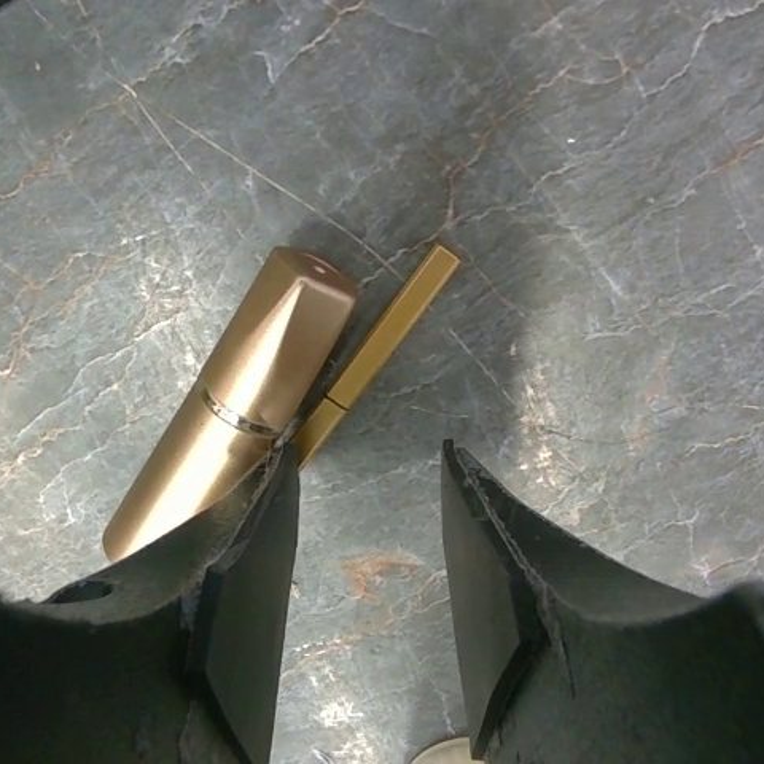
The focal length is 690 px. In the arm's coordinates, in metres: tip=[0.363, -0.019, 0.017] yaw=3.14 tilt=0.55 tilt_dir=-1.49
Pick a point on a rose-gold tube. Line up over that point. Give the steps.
Rose-gold tube: at (258, 373)
Where the gripper would land: (370, 444)
Offset right in the picture ≈ -0.020 m
Offset up in the picture ≈ 0.024 m
Picture right, in the arm's axes = (cos(yaw), sin(yaw)) = (cos(3.14), sin(3.14)) = (-1.000, 0.002)
Picture up, in the arm's axes = (-sin(yaw), cos(yaw)) = (-0.002, -1.000)
Move = offset right * picture right + offset up * picture up = -0.020 * (-1.000, 0.002) + 0.024 * (-0.002, -1.000) = (0.020, -0.024) m
Goal = tip + move = (0.363, -0.019) + (0.020, -0.024) = (0.383, -0.043) m
Length of the move = sqrt(0.020^2 + (-0.024)^2) = 0.031 m
Lined up before the move (within 0.02 m)? 0.031 >= 0.02, so no
